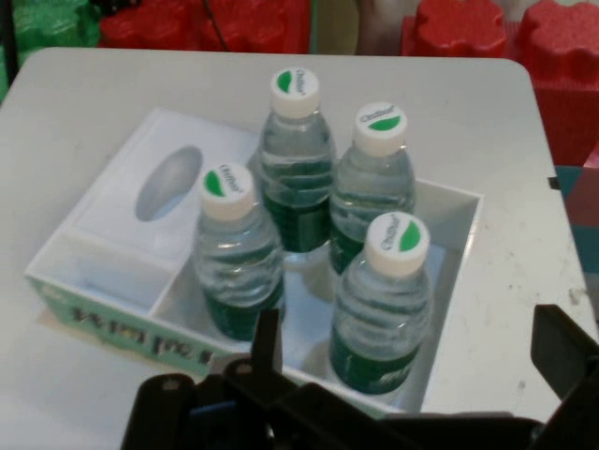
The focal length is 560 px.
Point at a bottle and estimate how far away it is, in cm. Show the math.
Location: (384, 300)
Endpoints: (336, 296), (431, 309)
Size in the image = sqrt((431 - 336)**2 + (309 - 296)**2) = 96 px
Physical size ~ 5.7 cm
Depth = focal length * physical size / size in the image = 560 * 5.7 / 96 = 33.2 cm
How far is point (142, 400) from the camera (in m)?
0.12
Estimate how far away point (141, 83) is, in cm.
66.6
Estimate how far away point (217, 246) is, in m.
0.34
